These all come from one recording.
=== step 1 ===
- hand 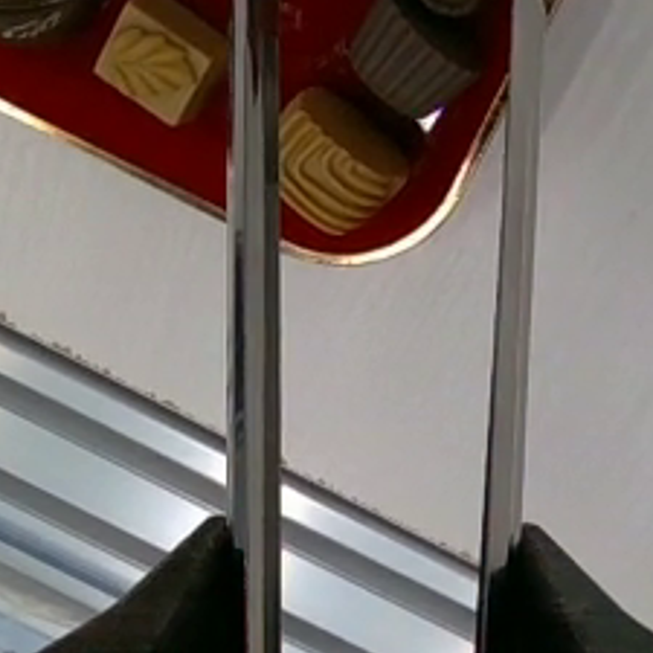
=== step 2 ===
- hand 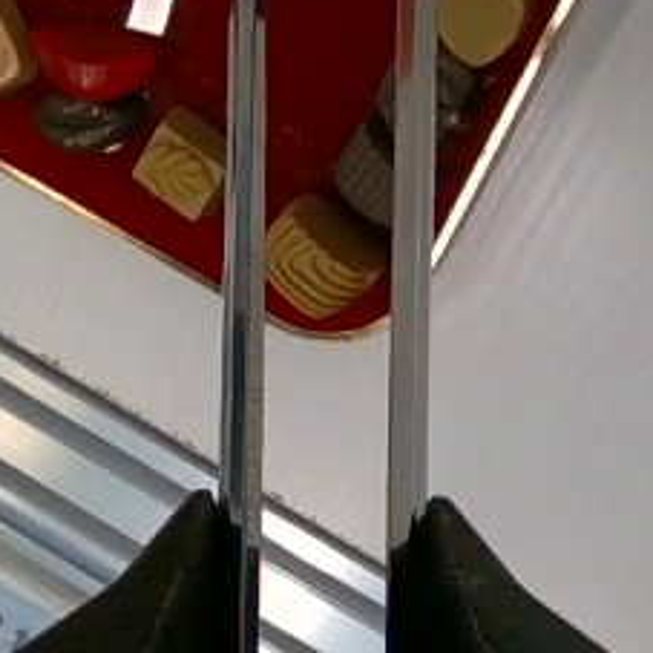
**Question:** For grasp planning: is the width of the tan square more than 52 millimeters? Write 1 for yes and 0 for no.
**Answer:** 0

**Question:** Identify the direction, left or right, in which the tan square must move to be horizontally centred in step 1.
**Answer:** right

